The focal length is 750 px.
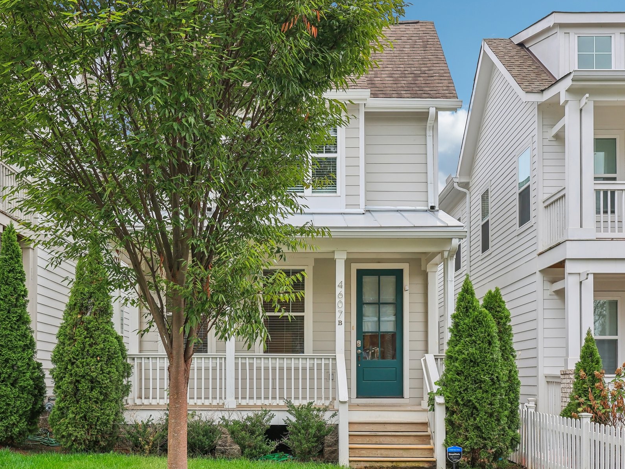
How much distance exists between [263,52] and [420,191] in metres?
7.60

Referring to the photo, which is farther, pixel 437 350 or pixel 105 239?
pixel 437 350

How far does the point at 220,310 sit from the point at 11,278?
531 centimetres

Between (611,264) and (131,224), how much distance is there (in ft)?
28.0

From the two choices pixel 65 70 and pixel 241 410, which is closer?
pixel 65 70

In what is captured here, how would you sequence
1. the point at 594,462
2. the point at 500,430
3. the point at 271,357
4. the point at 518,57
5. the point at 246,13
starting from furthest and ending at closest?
the point at 518,57
the point at 271,357
the point at 500,430
the point at 594,462
the point at 246,13

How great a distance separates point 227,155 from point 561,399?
27.3ft

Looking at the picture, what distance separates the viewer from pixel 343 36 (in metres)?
6.68

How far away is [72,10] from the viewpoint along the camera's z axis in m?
6.09

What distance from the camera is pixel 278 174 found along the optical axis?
693 cm

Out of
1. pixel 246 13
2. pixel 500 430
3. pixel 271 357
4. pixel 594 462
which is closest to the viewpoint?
pixel 246 13

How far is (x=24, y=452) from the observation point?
1011 centimetres

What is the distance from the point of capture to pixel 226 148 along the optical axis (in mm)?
6515

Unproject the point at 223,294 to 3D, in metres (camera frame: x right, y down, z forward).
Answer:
(-0.76, 0.51, 6.34)

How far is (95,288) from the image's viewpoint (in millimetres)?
7714

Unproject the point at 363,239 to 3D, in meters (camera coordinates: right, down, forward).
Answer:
(0.79, 0.07, 11.64)

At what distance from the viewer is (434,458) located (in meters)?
10.5

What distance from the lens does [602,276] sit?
13.3 meters

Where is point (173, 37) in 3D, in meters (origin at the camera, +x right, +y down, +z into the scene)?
(-1.09, -1.55, 5.84)

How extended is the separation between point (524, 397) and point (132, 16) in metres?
12.2

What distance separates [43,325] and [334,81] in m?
8.88

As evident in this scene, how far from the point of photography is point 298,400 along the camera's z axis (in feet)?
38.3

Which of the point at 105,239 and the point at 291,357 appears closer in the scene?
the point at 105,239
